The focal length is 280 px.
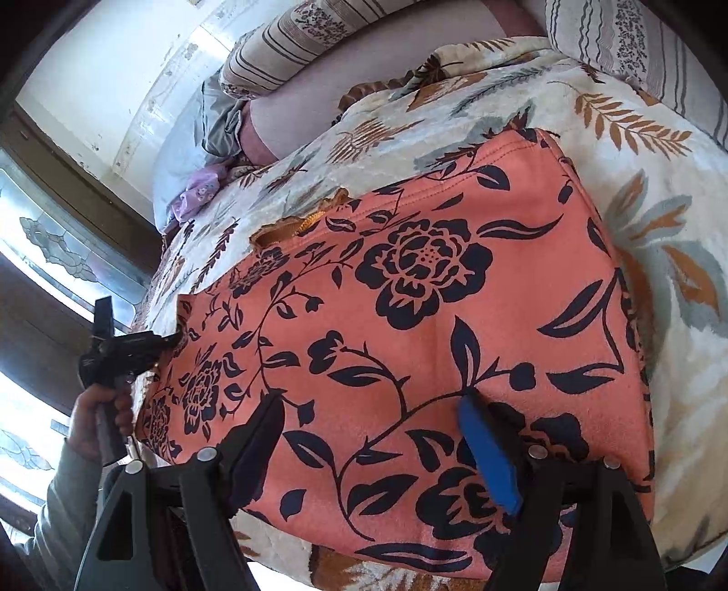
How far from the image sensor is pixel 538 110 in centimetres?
17.0

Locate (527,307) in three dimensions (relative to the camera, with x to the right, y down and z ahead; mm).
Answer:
(63, -5, 98)

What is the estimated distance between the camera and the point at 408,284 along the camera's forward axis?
0.140 metres

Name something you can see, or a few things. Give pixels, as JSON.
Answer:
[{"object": "blanket", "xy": [659, 204]}]

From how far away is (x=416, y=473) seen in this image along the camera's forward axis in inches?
3.73

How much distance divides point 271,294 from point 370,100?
46.2 centimetres

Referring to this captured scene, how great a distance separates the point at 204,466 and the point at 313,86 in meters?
0.669

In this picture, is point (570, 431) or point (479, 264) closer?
point (570, 431)

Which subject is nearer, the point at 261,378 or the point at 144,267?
the point at 261,378

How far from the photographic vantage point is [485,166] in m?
0.152

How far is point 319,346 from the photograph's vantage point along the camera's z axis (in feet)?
0.498

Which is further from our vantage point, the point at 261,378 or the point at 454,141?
the point at 454,141

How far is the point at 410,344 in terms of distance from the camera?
12.3cm

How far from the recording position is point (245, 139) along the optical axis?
0.575m

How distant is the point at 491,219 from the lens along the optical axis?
0.131 metres

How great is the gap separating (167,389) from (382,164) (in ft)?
1.174

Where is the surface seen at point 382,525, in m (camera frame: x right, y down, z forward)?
(0.006, 0.080, 0.088)

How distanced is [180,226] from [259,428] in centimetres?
94.0
